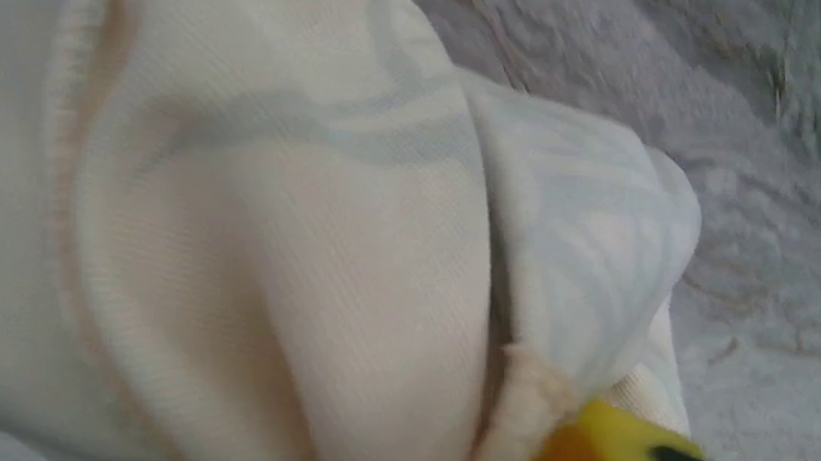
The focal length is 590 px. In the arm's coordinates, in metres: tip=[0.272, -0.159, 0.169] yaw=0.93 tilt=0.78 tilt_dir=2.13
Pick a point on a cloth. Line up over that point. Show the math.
Cloth: at (244, 246)
Spot straight below the gripper: (283, 352)
Error right in the image ≈ -0.029 m
Error up in the image ≈ 0.017 m
Image right, in the arm's axes = (cos(yaw), sin(yaw)) = (cos(0.93), sin(0.93)) = (0.598, 0.802)
Image up, in the arm's axes = (-sin(yaw), cos(yaw)) = (-0.802, 0.598)
Move = error right × image right + error up × image up = -0.029 × (0.598, 0.802) + 0.017 × (-0.802, 0.598) = (-0.031, -0.013) m
New position = tip + move = (0.272, -0.159) + (-0.031, -0.013) = (0.241, -0.172) m
Distance to move = √((-0.031)² + (-0.013)²) = 0.034 m
Already lined up (within 0.02 m)? 0.034 ≥ 0.02, so no
